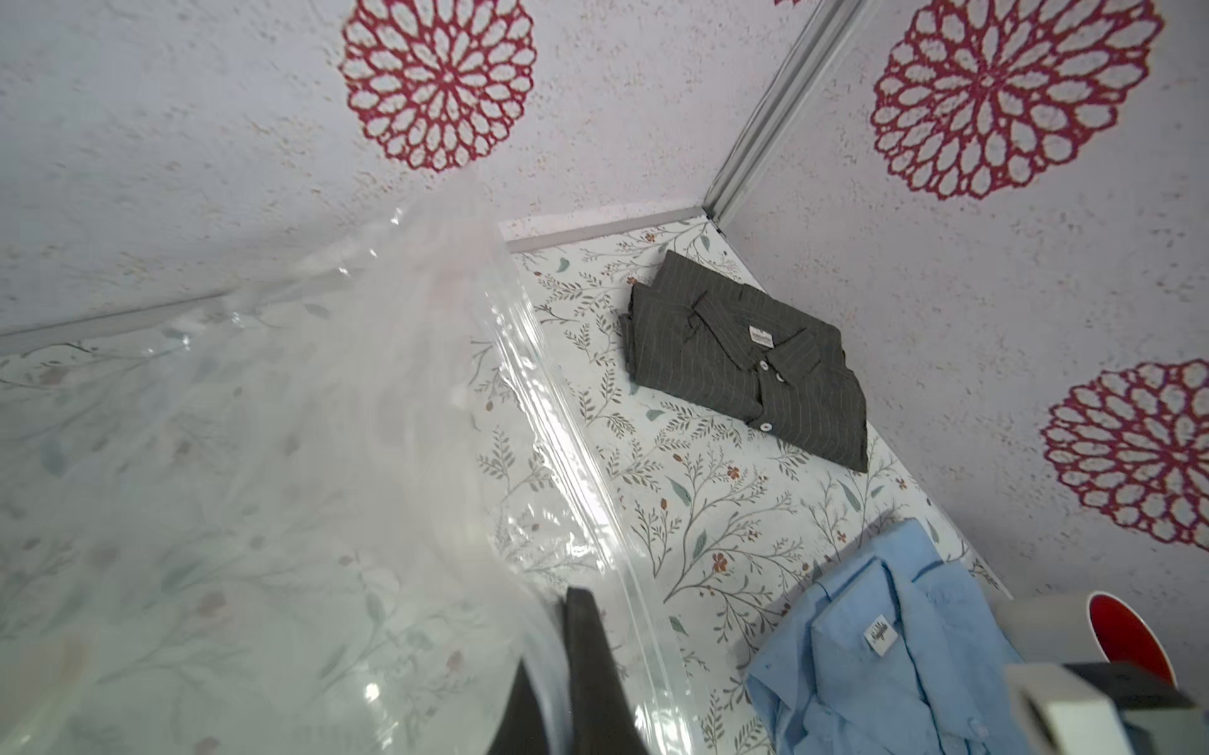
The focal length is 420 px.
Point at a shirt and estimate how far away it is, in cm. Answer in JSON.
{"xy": [724, 347], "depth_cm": 49.5}
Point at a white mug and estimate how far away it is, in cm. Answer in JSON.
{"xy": [1077, 627], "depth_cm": 38.9}
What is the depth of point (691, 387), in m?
0.448
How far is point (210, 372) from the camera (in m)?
0.347
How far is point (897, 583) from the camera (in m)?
0.413
